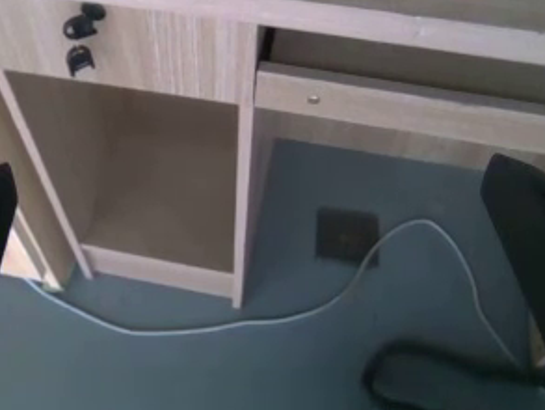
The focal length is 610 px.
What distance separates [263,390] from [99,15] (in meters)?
0.72

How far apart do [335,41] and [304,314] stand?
2.171ft

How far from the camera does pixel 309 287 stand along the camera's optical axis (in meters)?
1.14

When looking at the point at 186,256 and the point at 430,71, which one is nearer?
the point at 430,71

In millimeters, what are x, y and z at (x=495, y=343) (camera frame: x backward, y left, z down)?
(-1120, -383, 241)

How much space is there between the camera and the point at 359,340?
3.615 feet

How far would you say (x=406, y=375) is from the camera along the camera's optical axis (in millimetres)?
1077

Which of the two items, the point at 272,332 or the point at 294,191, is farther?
the point at 294,191

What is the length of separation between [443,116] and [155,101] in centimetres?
69.0

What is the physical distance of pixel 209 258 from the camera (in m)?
1.02

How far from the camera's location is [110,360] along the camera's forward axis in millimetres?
1043

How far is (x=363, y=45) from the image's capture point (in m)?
0.55

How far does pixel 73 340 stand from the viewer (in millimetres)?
1054

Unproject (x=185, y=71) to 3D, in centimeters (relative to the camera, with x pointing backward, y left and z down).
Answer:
(-57.4, 8.4, -12.7)

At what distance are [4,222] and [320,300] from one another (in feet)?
3.41

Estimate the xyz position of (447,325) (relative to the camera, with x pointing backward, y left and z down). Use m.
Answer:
(-1.131, -0.304, 0.212)

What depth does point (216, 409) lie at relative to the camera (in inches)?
40.11

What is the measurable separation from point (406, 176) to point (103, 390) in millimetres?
724

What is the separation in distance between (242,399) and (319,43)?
677mm

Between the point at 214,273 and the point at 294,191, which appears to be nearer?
the point at 214,273

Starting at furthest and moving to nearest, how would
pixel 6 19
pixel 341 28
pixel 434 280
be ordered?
pixel 434 280
pixel 6 19
pixel 341 28

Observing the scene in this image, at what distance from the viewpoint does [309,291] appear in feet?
3.74

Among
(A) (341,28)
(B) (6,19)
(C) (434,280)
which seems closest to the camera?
(A) (341,28)
